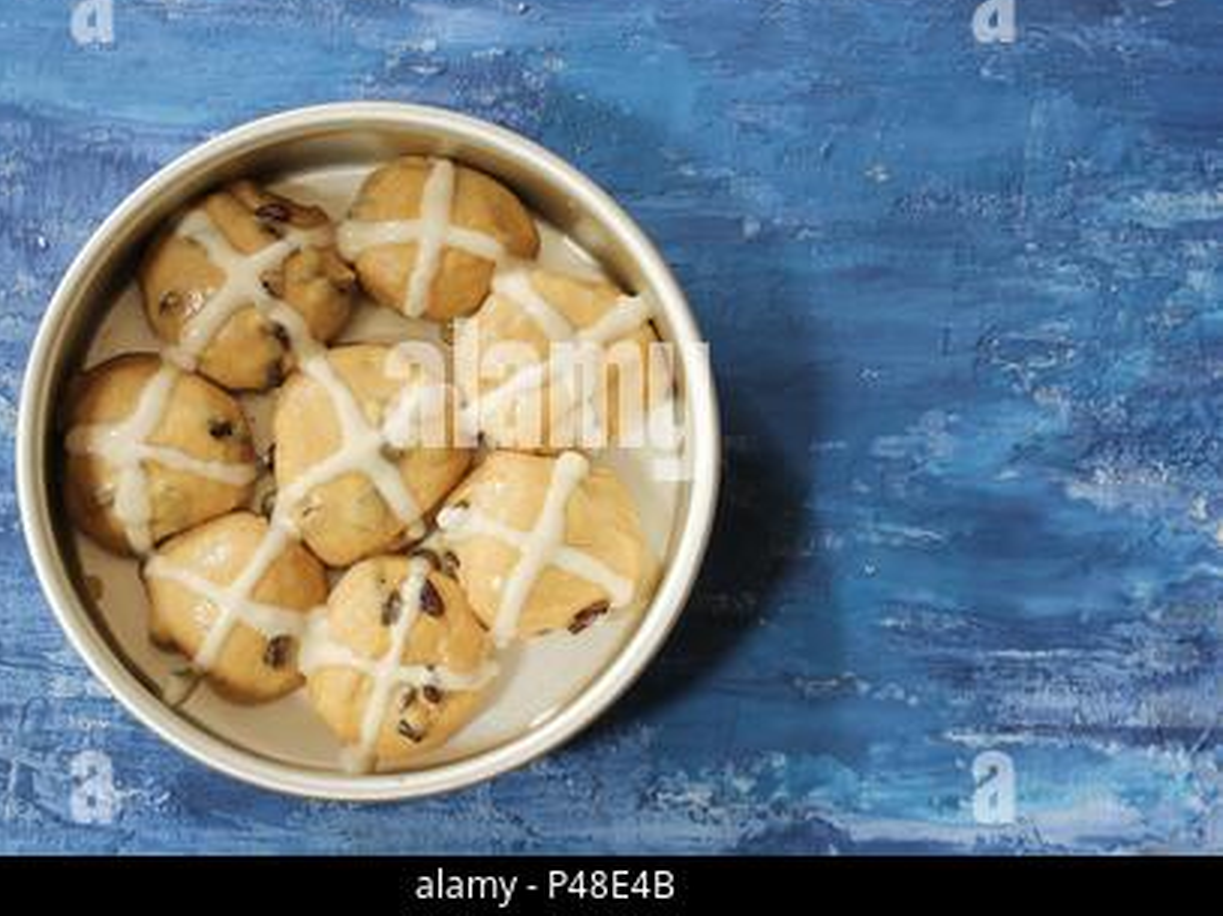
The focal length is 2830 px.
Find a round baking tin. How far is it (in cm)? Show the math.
Pixel: (353, 145)
Endpoints: (40, 572), (653, 253)
Span in pixels = √((653 − 40)² + (572 − 253)²) = 691 px
Physical span ≈ 22.7 cm
Depth = focal length × physical span / span in pixels = 2830 × 22.7 / 691 = 93.0 cm
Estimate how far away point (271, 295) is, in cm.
94.1
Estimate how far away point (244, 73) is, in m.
0.99
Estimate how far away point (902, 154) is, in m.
1.00
